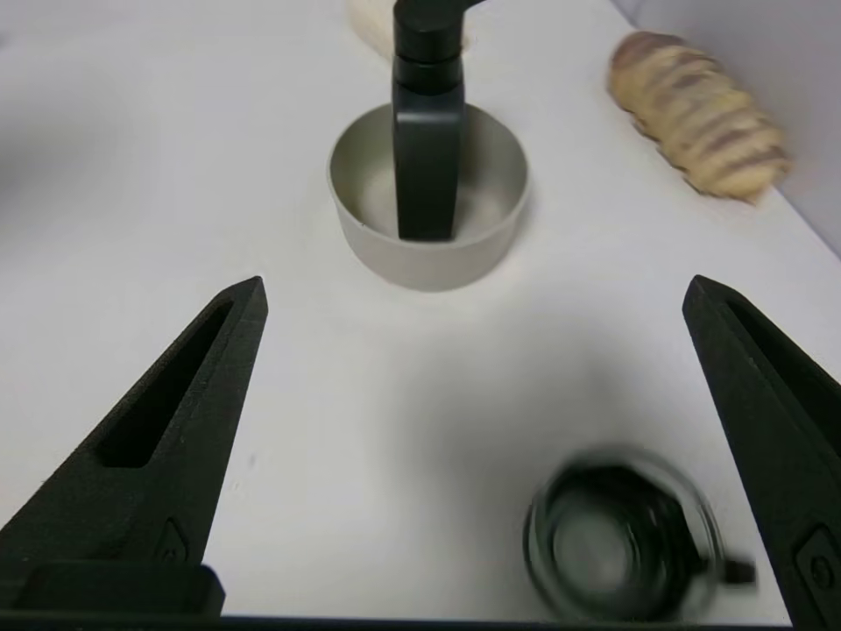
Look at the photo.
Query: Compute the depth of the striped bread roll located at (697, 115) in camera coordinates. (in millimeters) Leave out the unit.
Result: 392
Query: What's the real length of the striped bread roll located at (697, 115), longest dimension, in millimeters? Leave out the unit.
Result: 155
